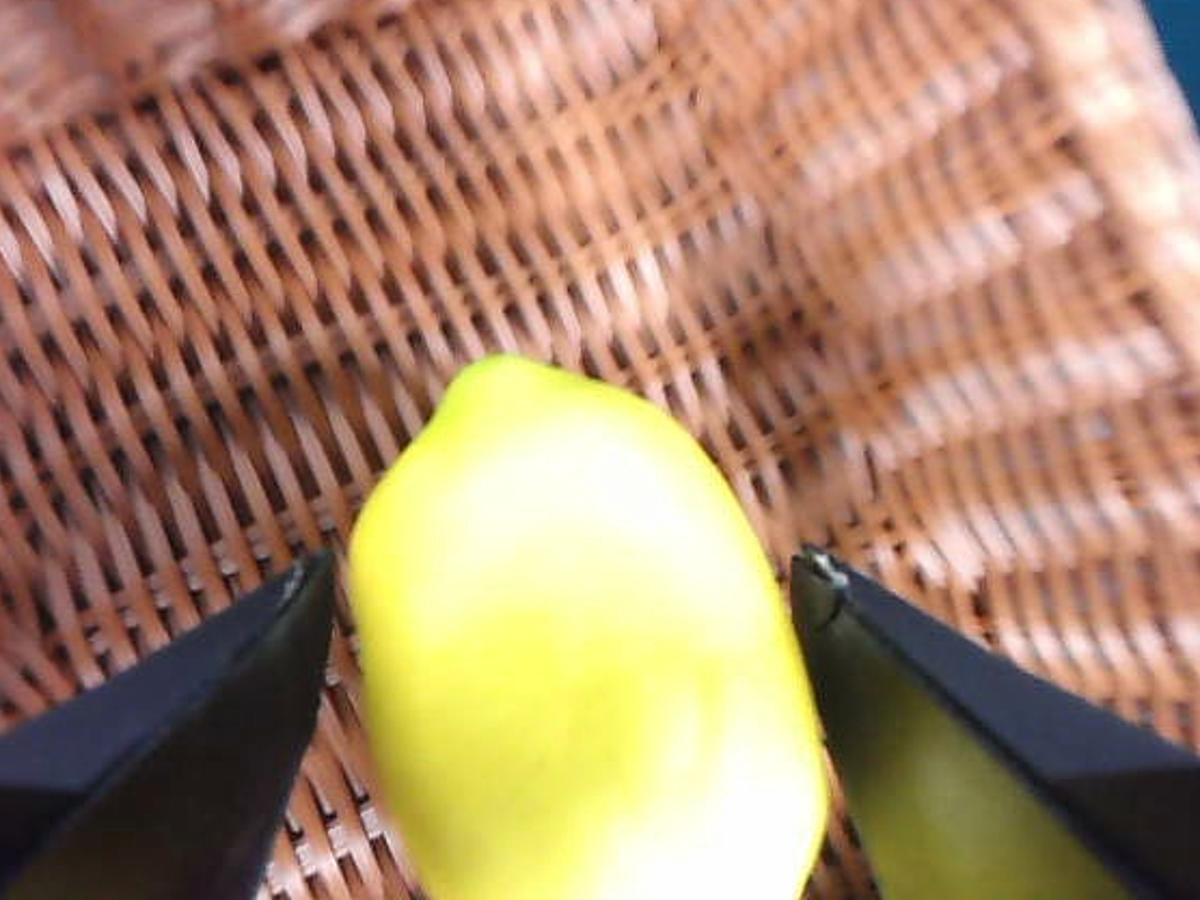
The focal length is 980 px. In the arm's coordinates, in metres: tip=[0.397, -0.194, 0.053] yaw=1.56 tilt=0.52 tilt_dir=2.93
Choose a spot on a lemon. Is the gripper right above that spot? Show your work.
Lemon: at (583, 652)
Going straight down, the gripper lands at: (565, 581)
Gap right in the picture: about -0.001 m
Gap up in the picture: about -0.006 m
Picture right, in the arm's axes = (cos(yaw), sin(yaw)) = (cos(1.56), sin(1.56)) = (0.011, 1.000)
Picture up, in the arm's axes = (-sin(yaw), cos(yaw)) = (-1.000, 0.011)
Move = gap right * picture right + gap up * picture up = -0.001 * (0.011, 1.000) + (-0.006) * (-1.000, 0.011) = (0.006, -0.001) m
New position = tip + move = (0.397, -0.194) + (0.006, -0.001) = (0.403, -0.195) m
Length of the move = sqrt(0.006^2 + (-0.001)^2) = 0.006 m
Lined up (within 0.02 m)? 0.006 < 0.02, so yes
